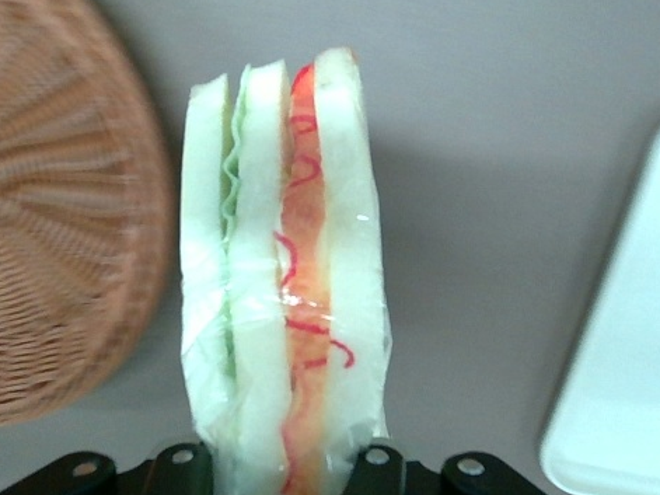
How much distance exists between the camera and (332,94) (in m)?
0.140

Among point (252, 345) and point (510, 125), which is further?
point (510, 125)

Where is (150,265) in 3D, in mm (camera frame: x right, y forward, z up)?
(-94, 287, -10)

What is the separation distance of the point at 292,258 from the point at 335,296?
0.043 ft

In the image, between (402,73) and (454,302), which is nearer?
(402,73)

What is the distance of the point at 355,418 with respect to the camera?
11.5 cm

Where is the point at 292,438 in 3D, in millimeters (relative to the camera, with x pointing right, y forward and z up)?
(-8, 113, -39)

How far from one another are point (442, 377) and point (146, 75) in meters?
0.262

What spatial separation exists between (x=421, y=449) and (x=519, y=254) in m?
0.153

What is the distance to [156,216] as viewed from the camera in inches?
10.98

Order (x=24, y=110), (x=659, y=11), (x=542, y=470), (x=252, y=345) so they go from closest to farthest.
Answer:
(x=252, y=345) < (x=659, y=11) < (x=24, y=110) < (x=542, y=470)

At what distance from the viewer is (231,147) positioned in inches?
5.60

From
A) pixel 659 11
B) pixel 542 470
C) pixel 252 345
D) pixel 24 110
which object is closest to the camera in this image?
pixel 252 345

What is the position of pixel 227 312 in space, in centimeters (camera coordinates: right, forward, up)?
(-2.3, 12.2, -1.4)

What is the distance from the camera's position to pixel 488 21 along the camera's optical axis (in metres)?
0.290

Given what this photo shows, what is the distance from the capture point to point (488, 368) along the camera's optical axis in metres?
0.355

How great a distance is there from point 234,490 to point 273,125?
0.085m

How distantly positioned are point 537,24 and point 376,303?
9.31 inches

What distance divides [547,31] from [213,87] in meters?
0.214

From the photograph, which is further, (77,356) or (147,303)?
(77,356)

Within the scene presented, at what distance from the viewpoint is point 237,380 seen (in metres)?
0.118

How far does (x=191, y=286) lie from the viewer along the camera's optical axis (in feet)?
0.411

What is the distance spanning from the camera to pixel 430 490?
11.4 centimetres
